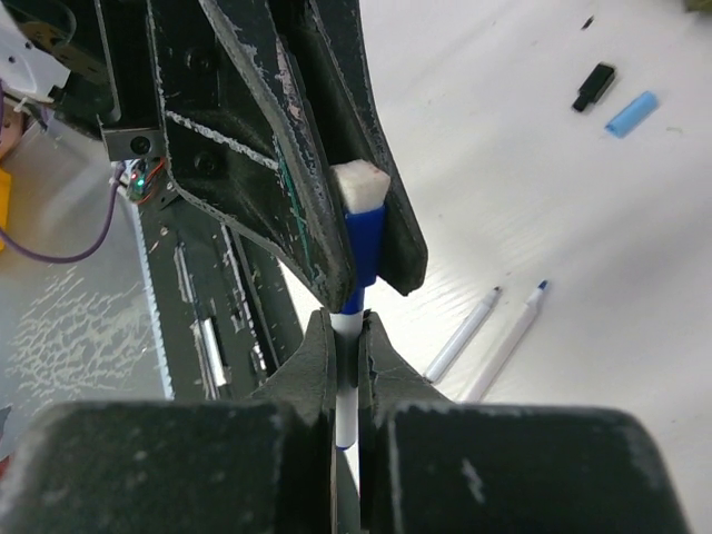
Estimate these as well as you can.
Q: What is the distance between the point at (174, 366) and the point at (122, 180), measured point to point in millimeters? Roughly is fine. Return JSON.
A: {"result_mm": 278}
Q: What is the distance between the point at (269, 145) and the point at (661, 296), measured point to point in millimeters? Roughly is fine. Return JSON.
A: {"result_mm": 259}
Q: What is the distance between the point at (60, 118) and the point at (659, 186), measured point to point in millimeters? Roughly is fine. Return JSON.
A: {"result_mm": 525}
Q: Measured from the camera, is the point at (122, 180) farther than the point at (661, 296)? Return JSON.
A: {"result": true}
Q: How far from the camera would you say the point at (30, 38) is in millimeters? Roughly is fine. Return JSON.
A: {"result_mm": 228}
